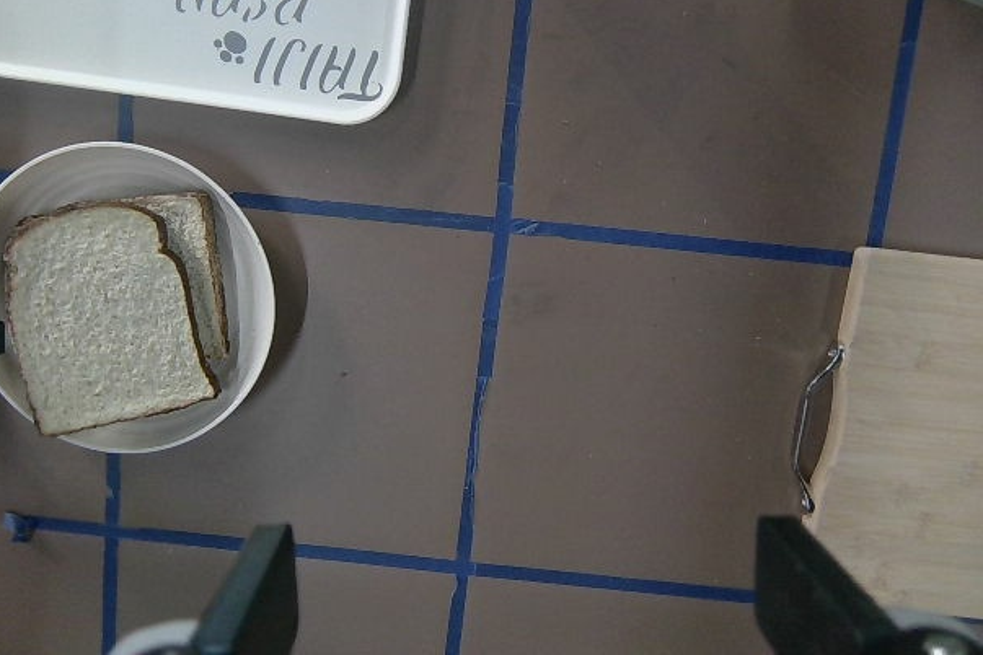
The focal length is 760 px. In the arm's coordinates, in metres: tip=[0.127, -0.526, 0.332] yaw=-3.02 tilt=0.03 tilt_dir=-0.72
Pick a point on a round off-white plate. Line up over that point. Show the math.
Round off-white plate: at (96, 170)
Going straight down, the gripper lands at: (495, 307)
Offset right in the picture ≈ -0.246 m
Offset up in the picture ≈ 0.094 m
Picture right, in the arm's axes = (cos(yaw), sin(yaw)) = (cos(-3.02), sin(-3.02)) = (-0.993, -0.121)
Picture up, in the arm's axes = (-sin(yaw), cos(yaw)) = (0.121, -0.993)
Move = offset right · picture right + offset up · picture up = -0.246 · (-0.993, -0.121) + 0.094 · (0.121, -0.993) = (0.256, -0.064) m
New position = tip + move = (0.127, -0.526) + (0.256, -0.064) = (0.383, -0.590) m
Distance to move = √(0.256² + (-0.064)²) = 0.264 m
Already lined up (within 0.02 m)? 0.264 ≥ 0.02, so no
